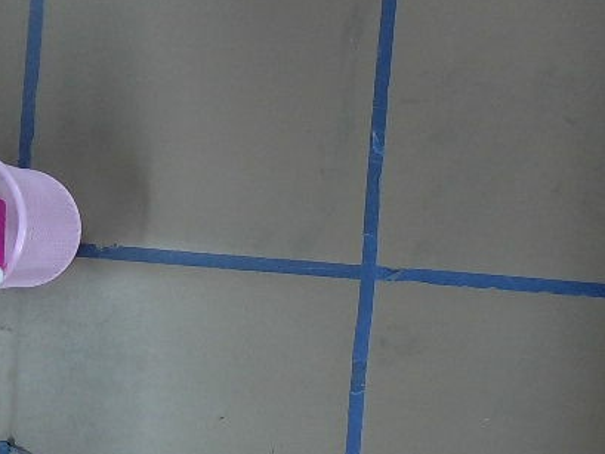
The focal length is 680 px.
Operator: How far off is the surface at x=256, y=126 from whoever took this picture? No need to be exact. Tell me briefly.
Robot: 478mm from the camera.
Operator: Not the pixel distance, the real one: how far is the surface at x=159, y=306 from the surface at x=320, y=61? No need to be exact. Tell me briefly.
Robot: 203mm or so.
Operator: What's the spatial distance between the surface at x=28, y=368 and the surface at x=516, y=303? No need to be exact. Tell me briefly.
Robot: About 344mm.
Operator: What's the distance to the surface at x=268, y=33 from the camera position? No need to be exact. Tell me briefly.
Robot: Close to 480mm.
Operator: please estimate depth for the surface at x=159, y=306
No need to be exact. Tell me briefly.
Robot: I'd estimate 476mm.
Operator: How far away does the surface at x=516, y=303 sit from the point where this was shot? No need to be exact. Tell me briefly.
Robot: That's 469mm.
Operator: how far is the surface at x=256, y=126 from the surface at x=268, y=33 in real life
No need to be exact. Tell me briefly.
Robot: Around 64mm, point to point.
